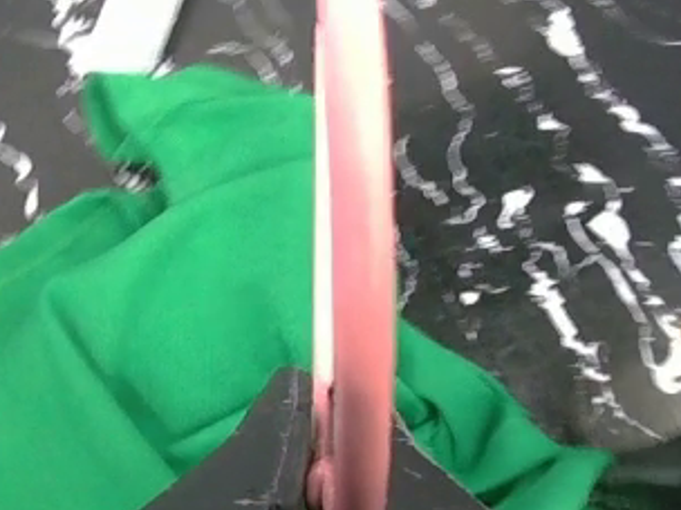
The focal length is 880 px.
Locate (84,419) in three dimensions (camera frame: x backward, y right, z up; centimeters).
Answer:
(-35.6, -10.5, -6.7)

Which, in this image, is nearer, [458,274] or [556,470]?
[556,470]

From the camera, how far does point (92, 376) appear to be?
35.7cm

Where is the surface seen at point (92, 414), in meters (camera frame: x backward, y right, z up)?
(-0.355, -0.101, -0.065)

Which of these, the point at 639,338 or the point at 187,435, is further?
the point at 639,338

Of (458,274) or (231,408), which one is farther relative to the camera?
(458,274)

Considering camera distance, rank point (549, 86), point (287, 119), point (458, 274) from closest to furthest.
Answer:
point (287, 119) → point (458, 274) → point (549, 86)

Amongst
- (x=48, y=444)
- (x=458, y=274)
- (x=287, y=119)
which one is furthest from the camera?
(x=458, y=274)

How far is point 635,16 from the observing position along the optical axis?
1.541ft

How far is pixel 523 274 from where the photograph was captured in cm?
42.3

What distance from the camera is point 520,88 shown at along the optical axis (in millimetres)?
454

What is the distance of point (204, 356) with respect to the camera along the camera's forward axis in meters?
0.365

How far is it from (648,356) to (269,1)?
0.868 ft

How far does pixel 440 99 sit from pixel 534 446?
183 millimetres

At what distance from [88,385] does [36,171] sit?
129 mm

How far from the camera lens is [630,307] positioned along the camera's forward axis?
41.9 cm

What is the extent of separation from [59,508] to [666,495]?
23.8 centimetres

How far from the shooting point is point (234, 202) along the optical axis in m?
0.377

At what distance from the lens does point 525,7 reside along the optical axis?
0.469 m

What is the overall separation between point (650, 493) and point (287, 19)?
0.292m

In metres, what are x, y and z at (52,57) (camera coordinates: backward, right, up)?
(-0.451, -0.148, 0.102)

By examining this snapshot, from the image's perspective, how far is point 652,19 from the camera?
0.469m

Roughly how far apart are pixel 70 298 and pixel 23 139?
104mm
